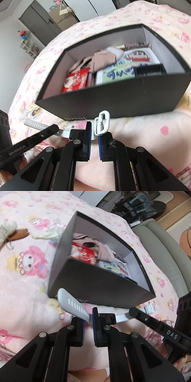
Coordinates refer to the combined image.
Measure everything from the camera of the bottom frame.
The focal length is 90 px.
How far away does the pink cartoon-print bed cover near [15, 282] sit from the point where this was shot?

I'd estimate 115 mm.

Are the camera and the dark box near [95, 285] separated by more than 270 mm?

No.

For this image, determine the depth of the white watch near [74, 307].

Maybe 80 mm.

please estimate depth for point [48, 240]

Looks like 207 mm.

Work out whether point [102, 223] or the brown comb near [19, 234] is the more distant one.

That's point [102, 223].

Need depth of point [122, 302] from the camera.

Maybe 229 mm.

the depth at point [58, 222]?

Its depth is about 264 mm.

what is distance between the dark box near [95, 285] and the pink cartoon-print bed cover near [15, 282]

About 147 mm.

